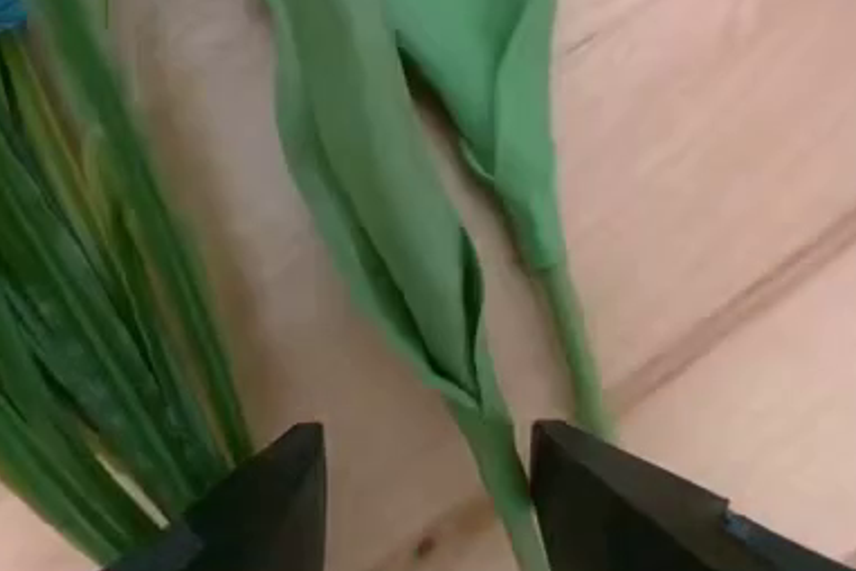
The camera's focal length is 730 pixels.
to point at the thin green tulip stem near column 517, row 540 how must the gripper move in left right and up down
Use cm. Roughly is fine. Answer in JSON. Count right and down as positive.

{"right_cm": 2, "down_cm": 2}

